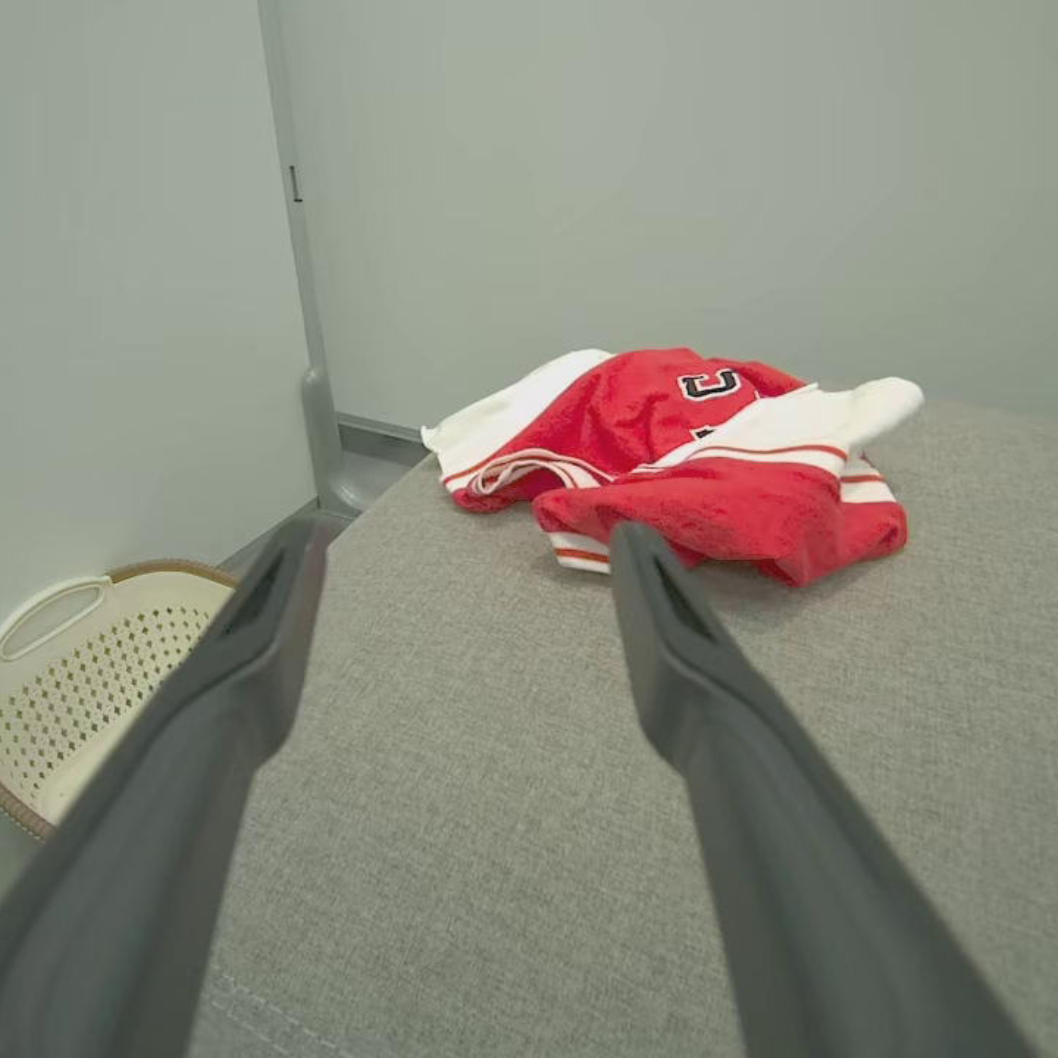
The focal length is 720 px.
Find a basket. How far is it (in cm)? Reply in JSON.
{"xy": [43, 700], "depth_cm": 63.2}
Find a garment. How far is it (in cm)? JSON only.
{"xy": [775, 475], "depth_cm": 27.5}
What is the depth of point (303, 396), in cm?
81.6
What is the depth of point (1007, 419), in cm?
42.8
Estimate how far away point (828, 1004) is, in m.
0.051
